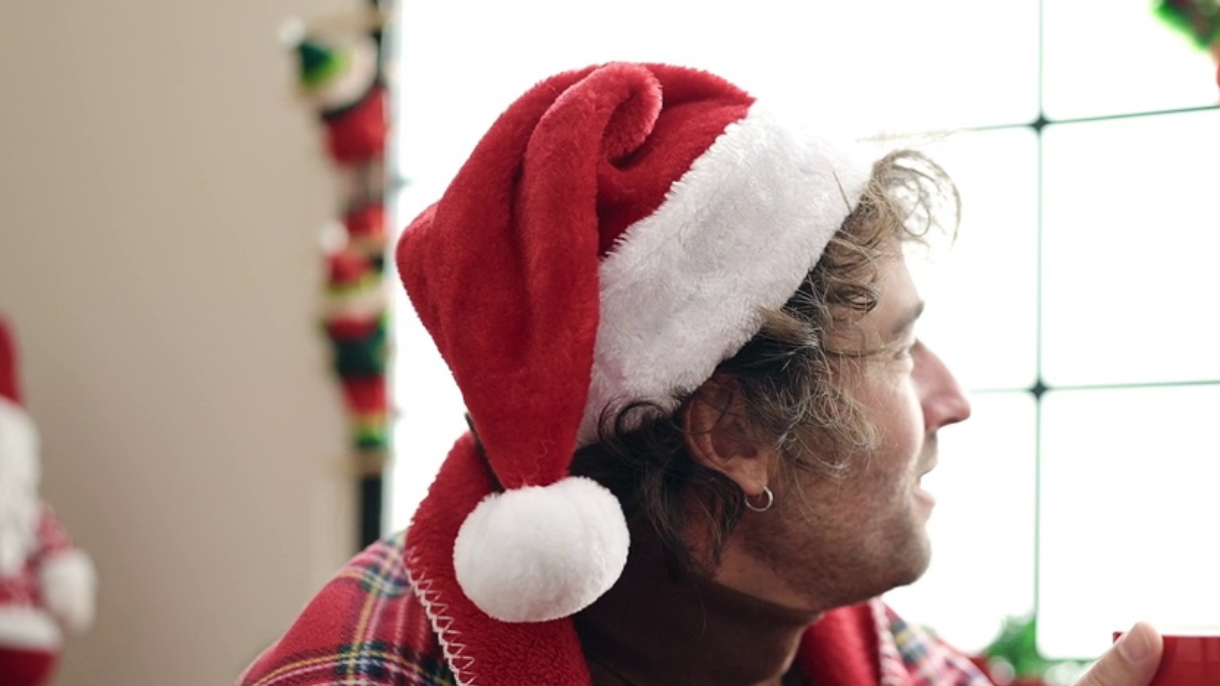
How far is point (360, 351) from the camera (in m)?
2.457
